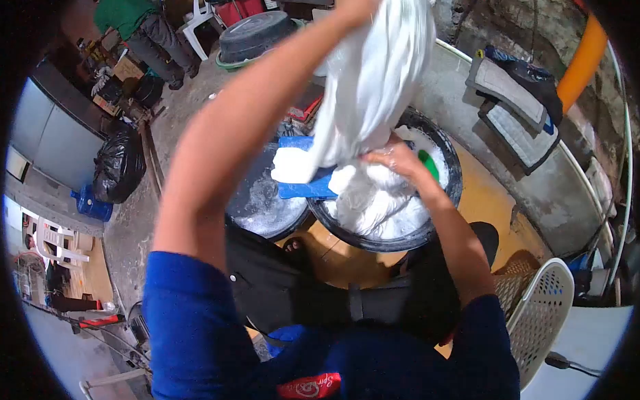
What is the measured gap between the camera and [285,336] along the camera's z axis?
40.2cm

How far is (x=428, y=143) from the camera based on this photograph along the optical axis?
0.685 m

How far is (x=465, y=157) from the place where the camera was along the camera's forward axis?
0.812 m

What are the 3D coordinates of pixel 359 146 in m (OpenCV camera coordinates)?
(0.063, -0.086, 0.328)

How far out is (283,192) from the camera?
0.624m

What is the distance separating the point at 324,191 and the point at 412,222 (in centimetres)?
32.6

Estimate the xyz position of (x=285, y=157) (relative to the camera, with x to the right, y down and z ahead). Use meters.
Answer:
(-0.107, -0.130, 0.627)

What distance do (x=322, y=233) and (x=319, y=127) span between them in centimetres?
49.7

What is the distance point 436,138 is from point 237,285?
77.2 cm

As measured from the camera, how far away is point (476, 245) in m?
0.267

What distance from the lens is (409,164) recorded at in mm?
337

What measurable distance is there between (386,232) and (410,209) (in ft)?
0.391

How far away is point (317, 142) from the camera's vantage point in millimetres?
489

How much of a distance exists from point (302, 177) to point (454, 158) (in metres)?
0.506

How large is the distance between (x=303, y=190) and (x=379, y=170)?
27.9 cm

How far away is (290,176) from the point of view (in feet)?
2.023

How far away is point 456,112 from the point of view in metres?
0.732

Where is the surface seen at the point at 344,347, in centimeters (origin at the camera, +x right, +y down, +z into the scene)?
(4.8, 31.5, 36.8)
